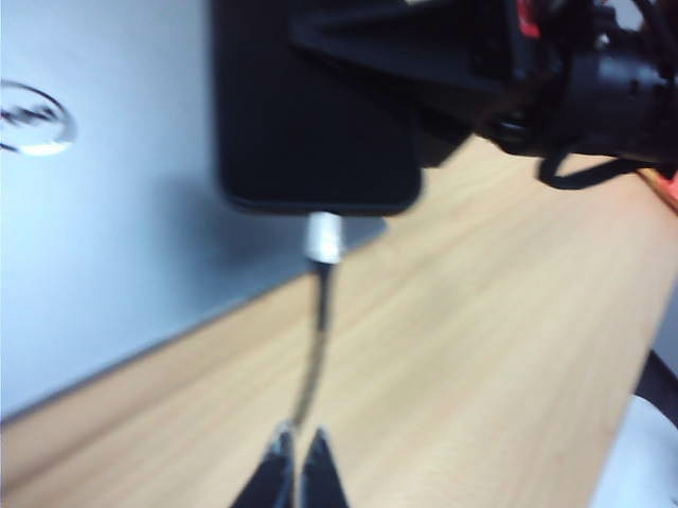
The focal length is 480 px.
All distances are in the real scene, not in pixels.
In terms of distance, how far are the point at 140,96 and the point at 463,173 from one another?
11.41 inches

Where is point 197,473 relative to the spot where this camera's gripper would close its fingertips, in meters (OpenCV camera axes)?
(-0.048, 0.046, 0.090)

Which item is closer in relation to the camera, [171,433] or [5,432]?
[5,432]

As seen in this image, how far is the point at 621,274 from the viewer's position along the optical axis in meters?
0.510

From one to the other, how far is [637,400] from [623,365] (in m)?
0.031

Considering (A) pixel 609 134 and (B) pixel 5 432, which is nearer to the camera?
(B) pixel 5 432

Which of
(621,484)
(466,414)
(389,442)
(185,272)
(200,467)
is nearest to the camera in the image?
(200,467)

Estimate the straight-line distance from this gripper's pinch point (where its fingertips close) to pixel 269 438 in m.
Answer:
0.122

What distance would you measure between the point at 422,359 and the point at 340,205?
5.60 inches

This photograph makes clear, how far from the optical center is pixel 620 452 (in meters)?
0.336

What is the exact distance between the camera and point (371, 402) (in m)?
0.246

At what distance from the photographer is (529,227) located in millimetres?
454

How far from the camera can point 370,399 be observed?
0.247 metres

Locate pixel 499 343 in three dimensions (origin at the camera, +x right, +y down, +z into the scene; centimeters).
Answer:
(10.4, 6.1, 33.1)

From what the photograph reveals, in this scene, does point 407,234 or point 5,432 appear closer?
point 5,432

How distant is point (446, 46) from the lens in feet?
0.633

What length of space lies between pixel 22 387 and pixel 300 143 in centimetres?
12.1

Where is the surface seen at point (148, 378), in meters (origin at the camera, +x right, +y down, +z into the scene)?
(-0.080, 0.049, 0.194)

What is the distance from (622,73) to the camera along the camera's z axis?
0.189 meters

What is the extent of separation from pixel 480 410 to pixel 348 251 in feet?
0.402

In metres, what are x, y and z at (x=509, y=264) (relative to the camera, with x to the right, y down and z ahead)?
(0.133, 0.007, 0.398)

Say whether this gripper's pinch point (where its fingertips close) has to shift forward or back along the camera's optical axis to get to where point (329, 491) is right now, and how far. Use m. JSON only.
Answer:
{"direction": "back", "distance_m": 0.017}

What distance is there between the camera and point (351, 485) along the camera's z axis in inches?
8.47

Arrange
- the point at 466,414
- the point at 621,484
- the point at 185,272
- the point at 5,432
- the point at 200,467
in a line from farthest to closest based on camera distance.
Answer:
the point at 621,484 > the point at 466,414 > the point at 185,272 > the point at 200,467 > the point at 5,432

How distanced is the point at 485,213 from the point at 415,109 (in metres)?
0.251

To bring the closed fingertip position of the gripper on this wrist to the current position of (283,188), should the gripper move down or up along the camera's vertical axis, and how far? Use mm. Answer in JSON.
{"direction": "up", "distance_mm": 61}

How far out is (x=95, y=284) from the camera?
0.184 m
